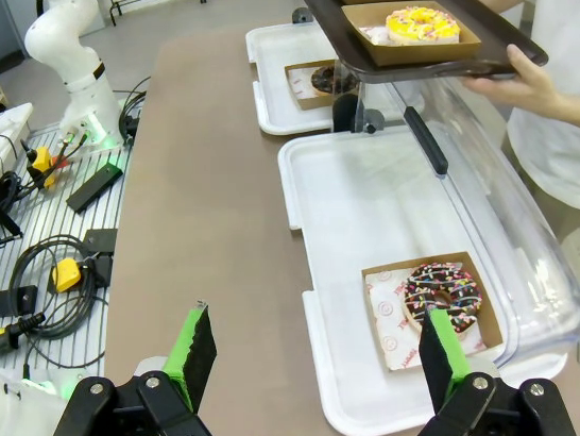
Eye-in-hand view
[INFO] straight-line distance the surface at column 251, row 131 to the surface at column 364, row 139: 0.206 m.
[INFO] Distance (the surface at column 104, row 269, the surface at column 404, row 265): 0.545 m.
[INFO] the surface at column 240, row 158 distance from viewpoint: 0.647 m.
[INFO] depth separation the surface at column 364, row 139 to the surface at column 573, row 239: 0.802 m.
